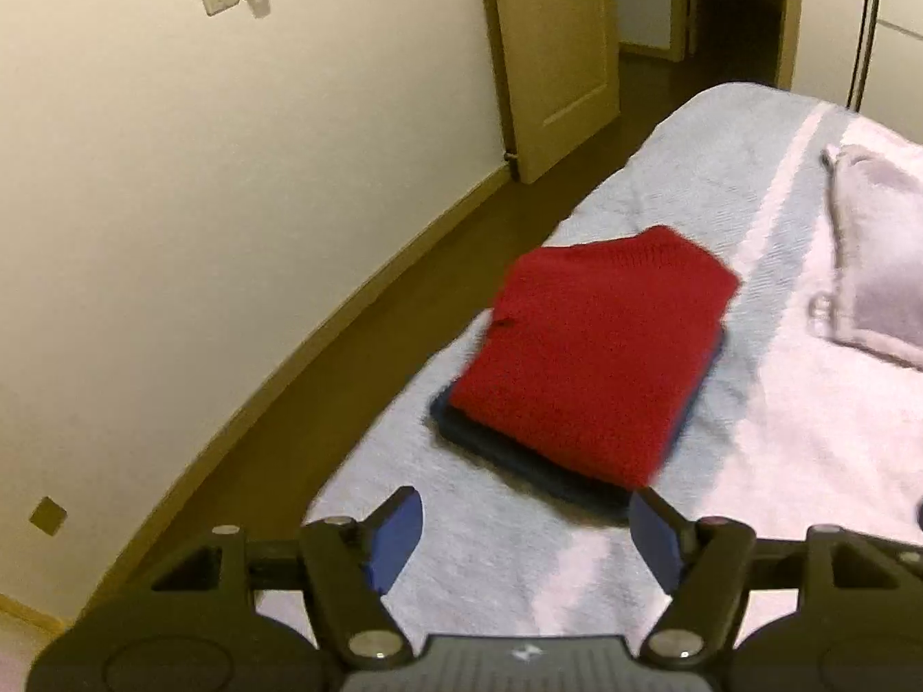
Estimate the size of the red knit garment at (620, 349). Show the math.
Real size ≈ 22.0 cm
Edges: (500, 292), (697, 386)
Size in pixels = sqrt((697 - 500)^2 + (386 - 292)^2) = 218 px
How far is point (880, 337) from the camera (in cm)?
58.0
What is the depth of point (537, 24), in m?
1.49
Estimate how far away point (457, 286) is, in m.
1.63
